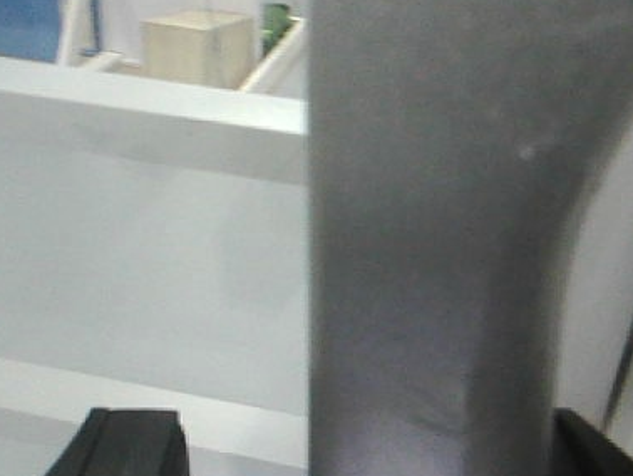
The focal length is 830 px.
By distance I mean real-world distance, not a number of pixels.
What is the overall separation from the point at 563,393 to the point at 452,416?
0.097m

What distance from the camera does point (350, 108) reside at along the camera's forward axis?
68 millimetres

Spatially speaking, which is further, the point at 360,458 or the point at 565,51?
the point at 360,458

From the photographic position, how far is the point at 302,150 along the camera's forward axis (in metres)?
0.188

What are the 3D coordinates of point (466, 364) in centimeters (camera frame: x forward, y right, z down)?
(7.7, 1.4, 1.2)

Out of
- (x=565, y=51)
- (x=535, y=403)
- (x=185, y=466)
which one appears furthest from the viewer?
(x=185, y=466)

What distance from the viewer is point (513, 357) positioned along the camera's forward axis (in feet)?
0.253

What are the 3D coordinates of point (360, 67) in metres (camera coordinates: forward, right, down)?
(0.066, 0.004, -0.014)

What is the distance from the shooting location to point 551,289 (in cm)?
7.3

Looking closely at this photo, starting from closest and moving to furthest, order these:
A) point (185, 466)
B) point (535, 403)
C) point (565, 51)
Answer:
point (565, 51)
point (535, 403)
point (185, 466)

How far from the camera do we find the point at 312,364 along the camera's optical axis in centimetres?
8.7

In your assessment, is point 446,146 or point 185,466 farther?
point 185,466

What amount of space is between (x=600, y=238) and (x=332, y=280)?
8.3cm

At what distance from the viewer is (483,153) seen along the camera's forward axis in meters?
0.066

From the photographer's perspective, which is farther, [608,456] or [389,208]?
[608,456]

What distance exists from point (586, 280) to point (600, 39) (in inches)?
3.86

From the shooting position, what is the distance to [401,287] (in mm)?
75

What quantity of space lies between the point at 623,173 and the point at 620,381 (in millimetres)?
71

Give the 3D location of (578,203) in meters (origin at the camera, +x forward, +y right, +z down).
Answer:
(0.067, 0.021, -0.003)

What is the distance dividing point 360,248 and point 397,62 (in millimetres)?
18

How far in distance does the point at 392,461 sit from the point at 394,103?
0.039 m

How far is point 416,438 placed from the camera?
0.083 m

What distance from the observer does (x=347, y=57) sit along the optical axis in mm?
66
